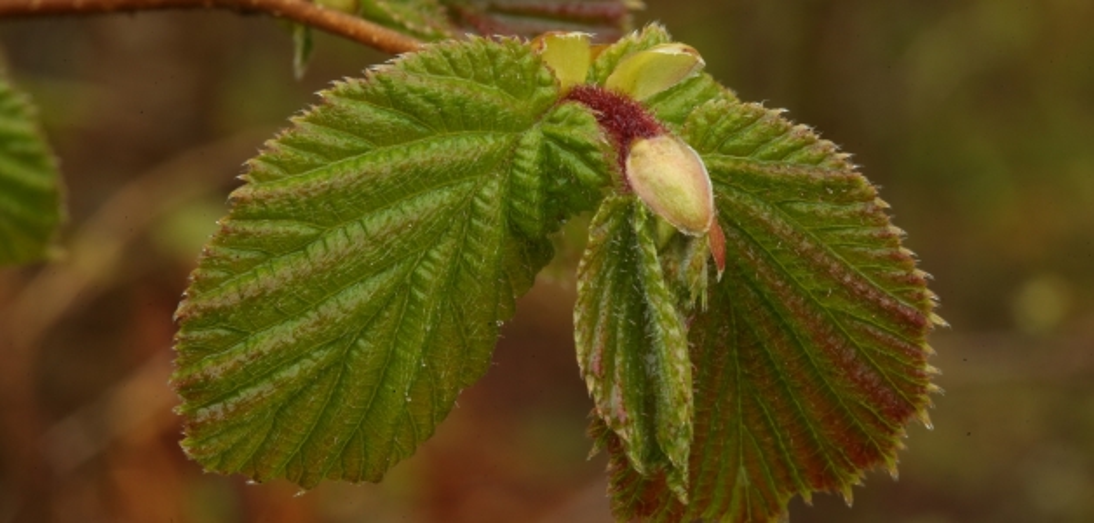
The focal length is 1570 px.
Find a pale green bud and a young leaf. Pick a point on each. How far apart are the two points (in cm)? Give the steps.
Pale green bud: pixel (654, 70), depth: about 11.4 cm
Young leaf: pixel (378, 262), depth: about 11.3 cm
Offset in the image plane: about 2.4 cm
Depth offset = 11.4 - 11.3 = 0.1 cm
Straight-line distance = sqrt(offset in the image plane^2 + depth offset^2) = sqrt(2.4^2 + 0.1^2) = 2.4 cm
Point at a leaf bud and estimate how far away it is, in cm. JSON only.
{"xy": [671, 182], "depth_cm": 10.4}
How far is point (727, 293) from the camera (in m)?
0.12
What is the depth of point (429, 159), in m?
0.11
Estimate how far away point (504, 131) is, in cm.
11.6
